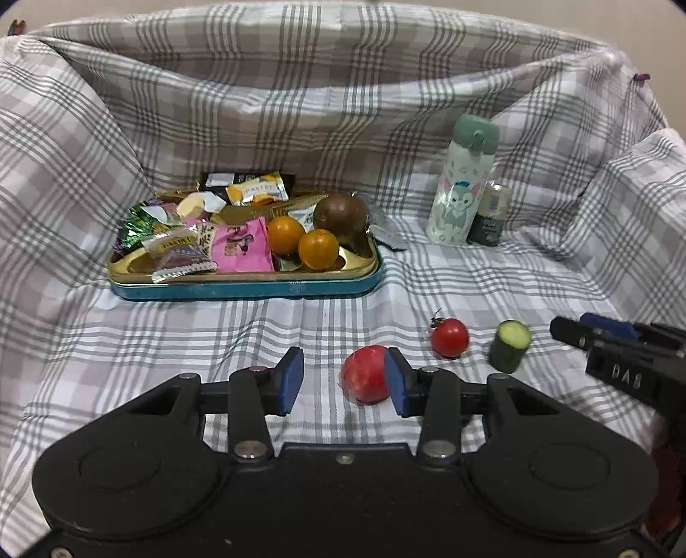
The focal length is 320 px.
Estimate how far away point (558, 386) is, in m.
0.251
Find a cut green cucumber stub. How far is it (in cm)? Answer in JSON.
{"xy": [512, 341], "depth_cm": 25.3}
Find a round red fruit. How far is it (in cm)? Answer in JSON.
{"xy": [364, 374], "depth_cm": 22.0}
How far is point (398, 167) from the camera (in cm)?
45.8
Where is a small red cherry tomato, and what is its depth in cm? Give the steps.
Location: (450, 336)
Opposite edges: (446, 358), (452, 317)
Apparent size = √((452 − 446)² + (358 − 317)²) = 41 px
Real size ≈ 3.7 cm
Distance = focal length × real size ÷ apparent size = 320 × 3.7 ÷ 41 = 28.9 cm
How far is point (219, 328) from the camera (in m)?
0.275
